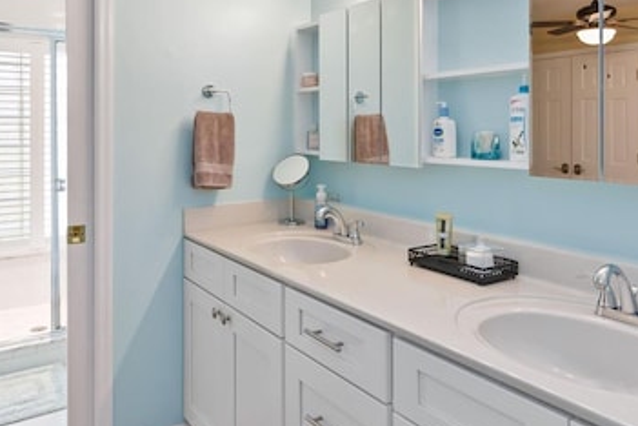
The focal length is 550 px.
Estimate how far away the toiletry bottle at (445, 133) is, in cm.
181.6
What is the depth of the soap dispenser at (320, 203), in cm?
233.0
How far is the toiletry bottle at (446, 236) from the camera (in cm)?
174.5
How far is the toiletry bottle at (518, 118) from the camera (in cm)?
157.9
